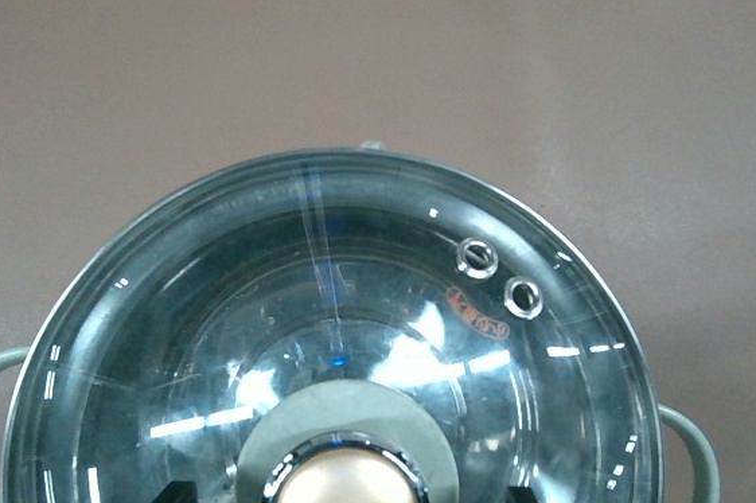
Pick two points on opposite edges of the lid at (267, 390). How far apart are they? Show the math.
Real size ≈ 22.3 cm
Edges: (18, 390), (651, 390)
Apparent size = 651 − 18 = 633 px
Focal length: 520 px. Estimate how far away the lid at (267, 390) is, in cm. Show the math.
Depth = focal length × real size / apparent size = 520 × 22.3 / 633 = 18.3 cm
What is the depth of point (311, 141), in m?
0.331
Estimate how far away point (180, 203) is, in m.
0.187
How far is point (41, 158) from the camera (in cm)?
32.0
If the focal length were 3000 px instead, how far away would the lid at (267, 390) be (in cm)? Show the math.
Depth = focal length × real size / apparent size = 3000 × 22.3 / 633 = 105.7 cm
